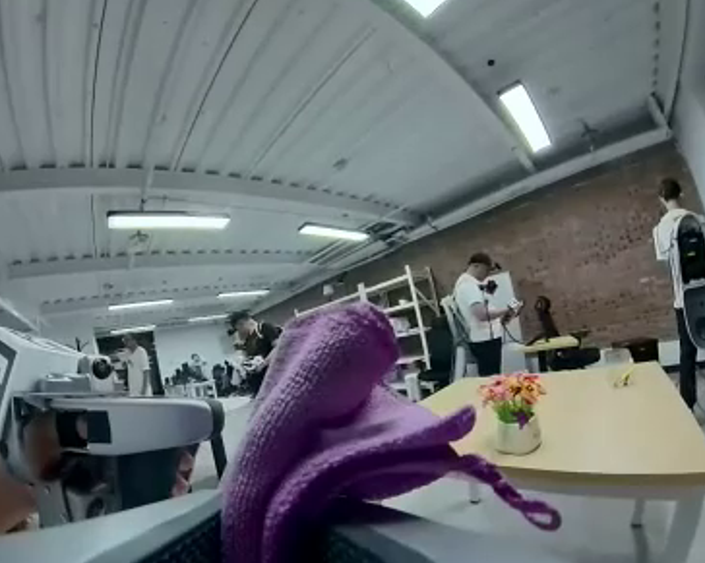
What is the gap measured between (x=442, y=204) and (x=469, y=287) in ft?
9.027

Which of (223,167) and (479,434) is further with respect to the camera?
(223,167)

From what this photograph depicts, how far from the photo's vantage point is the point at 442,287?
5.064 meters

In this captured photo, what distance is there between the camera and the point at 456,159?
3.765 meters

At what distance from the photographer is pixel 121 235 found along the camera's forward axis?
299.6 centimetres

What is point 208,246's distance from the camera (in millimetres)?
4276

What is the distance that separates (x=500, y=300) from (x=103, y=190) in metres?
4.527

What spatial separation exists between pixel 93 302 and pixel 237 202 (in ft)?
11.707

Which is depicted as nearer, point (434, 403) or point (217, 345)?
point (434, 403)

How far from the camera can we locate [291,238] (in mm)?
5027

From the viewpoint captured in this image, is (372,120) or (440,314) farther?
(440,314)

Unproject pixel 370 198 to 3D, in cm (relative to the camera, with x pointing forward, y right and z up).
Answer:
(432.1, 27.9, 118.1)

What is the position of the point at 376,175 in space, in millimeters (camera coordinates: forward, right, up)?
(3743, 324, 1314)

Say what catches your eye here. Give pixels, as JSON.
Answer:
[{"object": "purple knitted cloth", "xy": [306, 438]}]

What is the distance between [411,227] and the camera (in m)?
5.155

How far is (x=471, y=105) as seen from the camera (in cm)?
276.0

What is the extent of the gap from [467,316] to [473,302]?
0.457 ft

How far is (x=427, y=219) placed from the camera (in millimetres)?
4952
